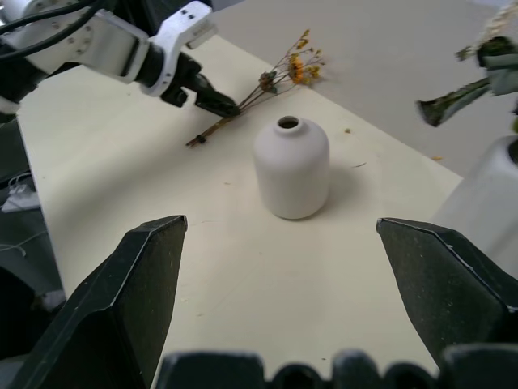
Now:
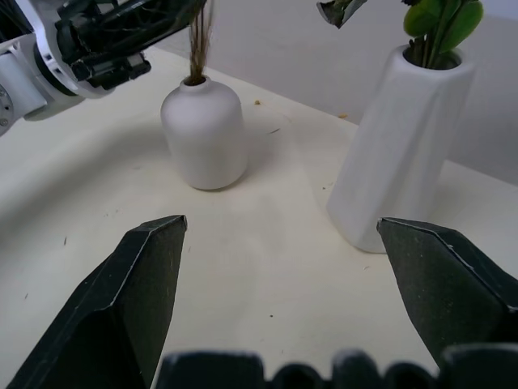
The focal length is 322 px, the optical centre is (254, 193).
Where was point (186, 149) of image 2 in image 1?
[272, 182]
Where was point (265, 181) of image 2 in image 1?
[341, 218]
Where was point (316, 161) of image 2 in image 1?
[398, 206]
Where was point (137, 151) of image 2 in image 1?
[228, 167]
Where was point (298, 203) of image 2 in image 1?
[370, 248]
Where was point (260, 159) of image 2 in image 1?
[340, 193]
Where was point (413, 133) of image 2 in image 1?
[503, 228]
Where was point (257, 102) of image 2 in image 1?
[347, 130]
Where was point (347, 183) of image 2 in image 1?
hidden
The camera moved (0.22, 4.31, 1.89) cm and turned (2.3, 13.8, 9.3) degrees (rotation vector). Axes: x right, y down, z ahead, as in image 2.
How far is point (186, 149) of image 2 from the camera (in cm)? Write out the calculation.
Same point in image 1: (272, 182)
Lens distortion: small
With the camera's turn undone = (272, 182) rotated by (-2.3, -13.8, -9.3) degrees = (193, 198)
Disparity in y = 198 - 149 = 49 px
Pixels from centre = 198 - 193 = 5 px
Depth = (focal length · move down - pixels from centre · move ahead) / disparity = (322 · 4.31 - 5 · 1.89) / 49 = (1387.82 - 9.45) / 49 = 1378.37 / 49 = 28.1 cm
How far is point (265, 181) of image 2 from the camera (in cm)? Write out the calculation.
Same point in image 1: (341, 218)
Lens distortion: small
With the camera's turn undone = (341, 218) rotated by (-2.3, -13.8, -9.3) degrees = (266, 222)
Disparity in y = 222 - 181 = 41 px
Pixels from centre = 222 - 193 = 29 px
Depth = (focal length · move down - pixels from centre · move ahead) / disparity = (322 · 4.31 - 29 · 1.89) / 41 = (1387.82 - 54.81) / 41 = 1333.01 / 41 = 32.5 cm
